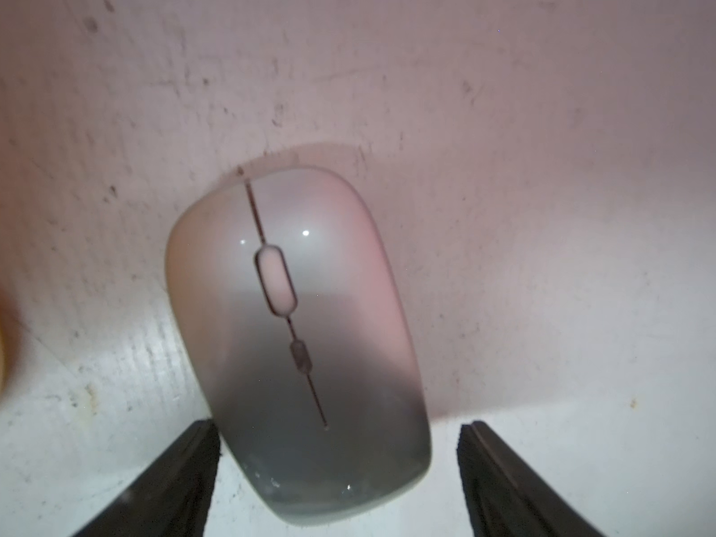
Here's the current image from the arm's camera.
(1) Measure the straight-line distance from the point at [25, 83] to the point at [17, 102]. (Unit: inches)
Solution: 0.2 in
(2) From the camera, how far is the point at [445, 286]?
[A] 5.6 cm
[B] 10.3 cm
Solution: [B]
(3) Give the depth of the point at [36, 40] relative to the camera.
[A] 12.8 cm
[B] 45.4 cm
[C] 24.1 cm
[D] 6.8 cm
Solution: [D]
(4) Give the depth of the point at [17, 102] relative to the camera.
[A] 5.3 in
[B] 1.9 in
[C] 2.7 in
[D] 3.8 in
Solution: [C]
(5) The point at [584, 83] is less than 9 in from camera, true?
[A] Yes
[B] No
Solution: [A]
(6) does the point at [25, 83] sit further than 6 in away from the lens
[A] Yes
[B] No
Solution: [B]
